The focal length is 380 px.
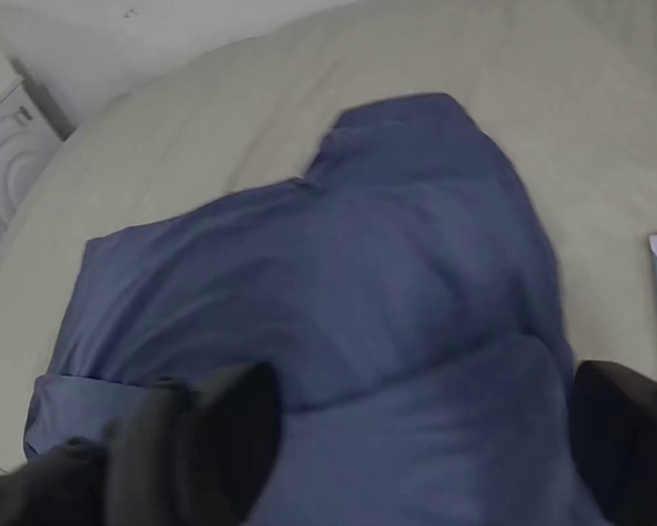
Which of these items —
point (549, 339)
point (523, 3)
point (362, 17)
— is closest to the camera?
point (549, 339)

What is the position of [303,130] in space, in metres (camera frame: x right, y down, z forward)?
(-0.040, -0.182, 0.504)

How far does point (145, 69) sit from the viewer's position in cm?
118.8

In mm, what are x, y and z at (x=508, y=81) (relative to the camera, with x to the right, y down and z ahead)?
(222, -230, 397)

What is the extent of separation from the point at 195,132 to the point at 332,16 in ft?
1.61

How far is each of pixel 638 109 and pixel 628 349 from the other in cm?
28.0

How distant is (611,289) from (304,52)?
0.71 meters

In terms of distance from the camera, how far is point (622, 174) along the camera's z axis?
10.56 inches

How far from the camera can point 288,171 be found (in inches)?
18.17

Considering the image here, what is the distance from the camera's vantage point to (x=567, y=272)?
25.8cm

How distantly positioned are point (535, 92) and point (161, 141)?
2.243 feet

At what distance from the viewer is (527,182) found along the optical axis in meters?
0.31

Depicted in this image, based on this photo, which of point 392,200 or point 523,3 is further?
point 523,3

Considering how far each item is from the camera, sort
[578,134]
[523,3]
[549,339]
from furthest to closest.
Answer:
1. [523,3]
2. [578,134]
3. [549,339]

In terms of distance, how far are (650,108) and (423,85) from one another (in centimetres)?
30.0

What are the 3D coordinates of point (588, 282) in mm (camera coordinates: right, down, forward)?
(200, 22, 245)

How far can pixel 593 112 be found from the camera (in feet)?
1.03

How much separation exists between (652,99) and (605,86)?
6.2 cm

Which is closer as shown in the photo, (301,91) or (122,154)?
(301,91)

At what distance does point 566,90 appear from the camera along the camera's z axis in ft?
1.14

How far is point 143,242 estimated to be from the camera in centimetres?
49.7

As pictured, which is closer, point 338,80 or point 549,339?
point 549,339

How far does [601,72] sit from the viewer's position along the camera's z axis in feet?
1.11
